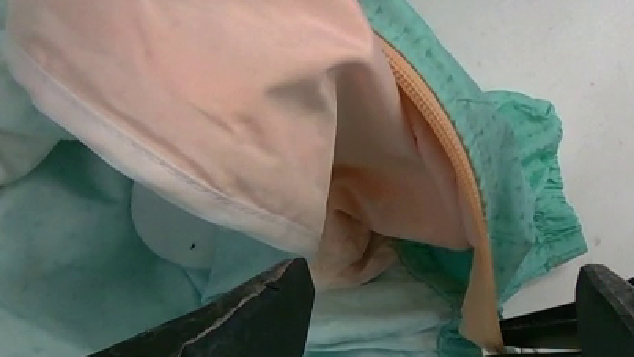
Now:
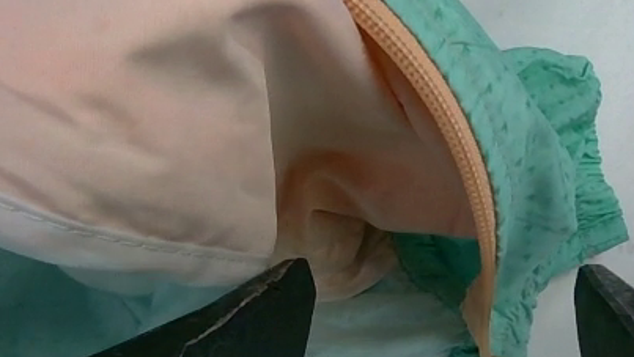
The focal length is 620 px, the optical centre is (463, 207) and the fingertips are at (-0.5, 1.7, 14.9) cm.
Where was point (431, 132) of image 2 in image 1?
[436, 161]
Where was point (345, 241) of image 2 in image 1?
[355, 239]
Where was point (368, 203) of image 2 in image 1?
[373, 212]
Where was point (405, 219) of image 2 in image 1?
[399, 227]
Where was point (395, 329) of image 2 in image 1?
[395, 308]
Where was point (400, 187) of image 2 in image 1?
[401, 201]
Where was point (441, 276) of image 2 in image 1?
[432, 270]
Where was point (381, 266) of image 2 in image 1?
[384, 261]
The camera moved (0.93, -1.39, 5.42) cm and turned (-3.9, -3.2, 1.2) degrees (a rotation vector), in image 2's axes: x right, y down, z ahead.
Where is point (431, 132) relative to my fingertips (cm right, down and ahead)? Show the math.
Match in image 1: (436, 161)
Lens distortion: small
With the camera's turn undone = (436, 161) rotated by (3.9, 3.2, -1.2) degrees = (469, 119)
Disparity in x = 469 - 431 = 38 px
Pixels from centre = 469 - 463 = 6 px
Depth = (focal length * move right - pixels from centre * move ahead) / disparity = (620 * 0.93 - 6 * 5.42) / 38 = (576.6 - 32.52) / 38 = 544.08 / 38 = 14.3 cm
Right of the camera = (x - centre x) * depth / focal length = (431 - 463) * 14.3 / 620 = -0.7 cm
Down from the camera = (y - centre y) * depth / focal length = (132 - 207) * 14.3 / 620 = -1.7 cm
Offset = (right, down, depth) - fingertips = (-0.7, -1.7, 14.3) - (-0.5, 1.7, 14.9) = (-0.2, -3.4, -0.6) cm
Would the fingertips close on that exact spot? no
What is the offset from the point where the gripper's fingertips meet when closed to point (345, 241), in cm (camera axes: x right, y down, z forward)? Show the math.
Match in image 1: (355, 239)
Lens distortion: small
With the camera's turn undone = (355, 239) rotated by (3.9, 3.2, -1.2) degrees = (391, 199)
Disparity in x = 391 - 345 = 46 px
Pixels from centre = 391 - 463 = -72 px
Depth = (focal length * move right - pixels from centre * move ahead) / disparity = (620 * 0.93 - (-72) * 5.42) / 46 = (576.6 - (-390.24)) / 46 = 966.84 / 46 = 21.0 cm
Right of the camera = (x - centre x) * depth / focal length = (345 - 463) * 21.0 / 620 = -4.0 cm
Down from the camera = (y - centre y) * depth / focal length = (241 - 207) * 21.0 / 620 = 1.2 cm
Offset = (right, down, depth) - fingertips = (-4.0, 1.2, 21.0) - (-0.5, 1.7, 14.9) = (-3.5, -0.5, 6.1) cm
Would the fingertips close on that exact spot? no
